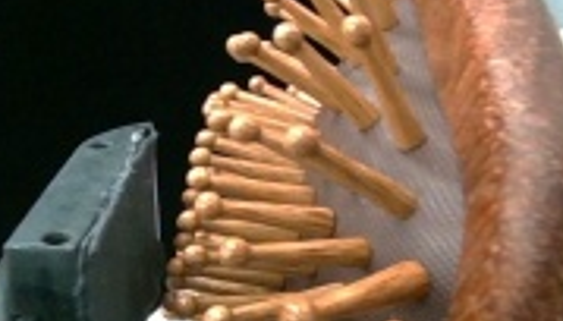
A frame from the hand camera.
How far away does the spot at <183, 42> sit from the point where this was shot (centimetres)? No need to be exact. About 143 centimetres.
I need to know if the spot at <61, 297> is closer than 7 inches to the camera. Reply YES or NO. YES
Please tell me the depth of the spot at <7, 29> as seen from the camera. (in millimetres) Close to 1214 millimetres.
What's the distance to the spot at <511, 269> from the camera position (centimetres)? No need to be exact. About 7 centimetres from the camera.
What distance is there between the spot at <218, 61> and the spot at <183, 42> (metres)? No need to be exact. I'd say 0.09 metres.
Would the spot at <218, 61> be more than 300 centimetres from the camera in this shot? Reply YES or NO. NO
